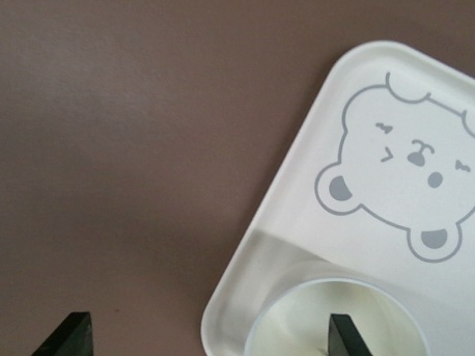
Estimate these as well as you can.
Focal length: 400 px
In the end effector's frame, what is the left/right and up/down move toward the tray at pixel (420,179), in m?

0.121 meters to the right and 0.058 meters up

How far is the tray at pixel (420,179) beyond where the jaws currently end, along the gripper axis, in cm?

Around 8.0 centimeters

